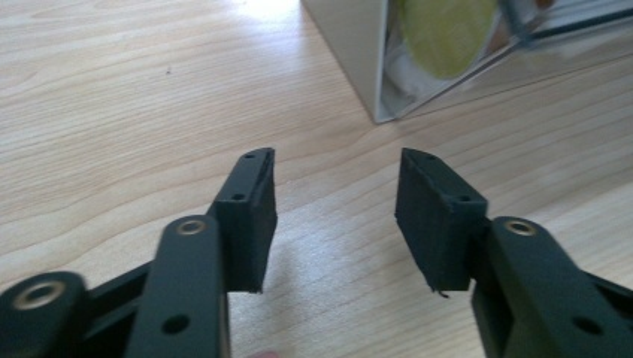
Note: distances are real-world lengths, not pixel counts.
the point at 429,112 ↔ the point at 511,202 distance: 0.059m
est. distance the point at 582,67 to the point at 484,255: 0.183m
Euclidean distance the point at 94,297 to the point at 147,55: 0.172m
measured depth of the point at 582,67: 0.187m
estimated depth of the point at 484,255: 0.074m
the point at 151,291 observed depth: 0.057m
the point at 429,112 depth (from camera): 0.170m
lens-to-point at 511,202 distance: 0.143m
